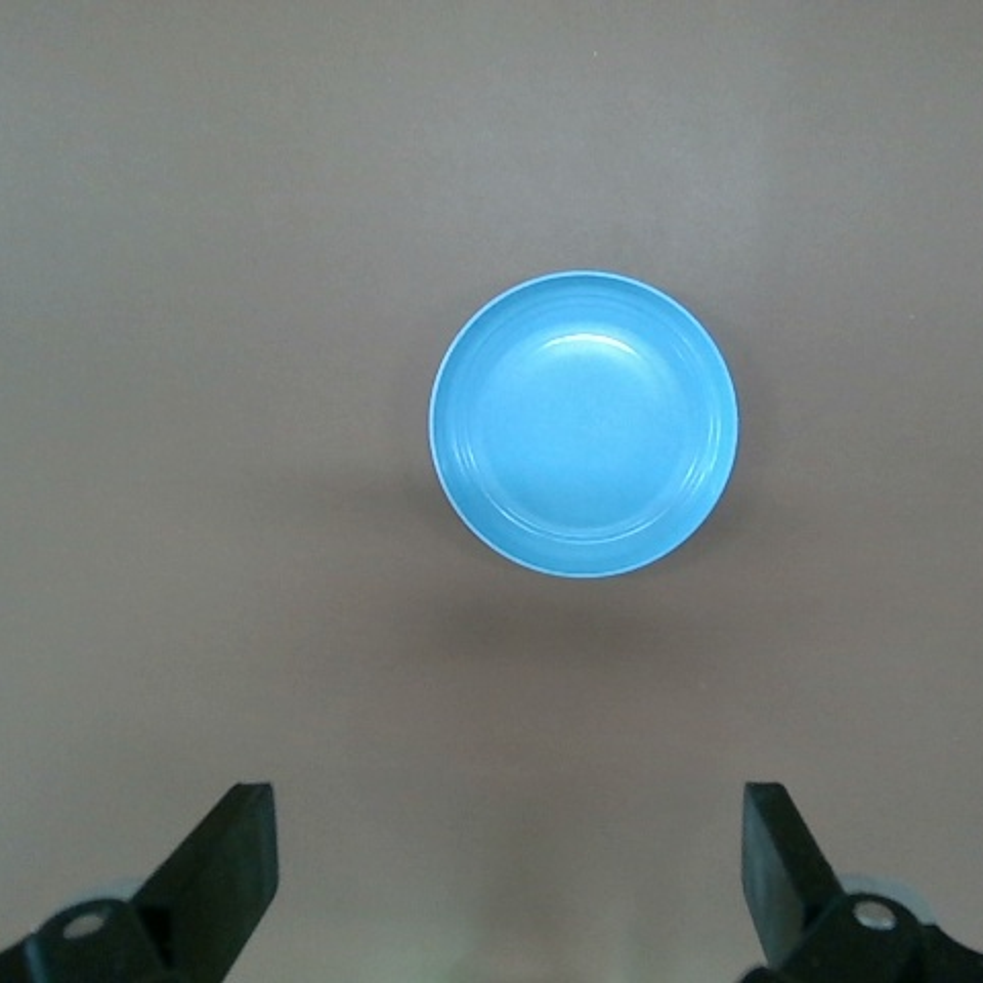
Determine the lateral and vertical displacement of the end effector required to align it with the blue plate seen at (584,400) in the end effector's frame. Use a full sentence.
To line the gripper up with the blue plate seen at (584,400) in its own frame, it should move 0.025m to the right and 0.096m up.
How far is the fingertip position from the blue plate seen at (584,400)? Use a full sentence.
The blue plate is located 0.380m from the end effector's fingertips.
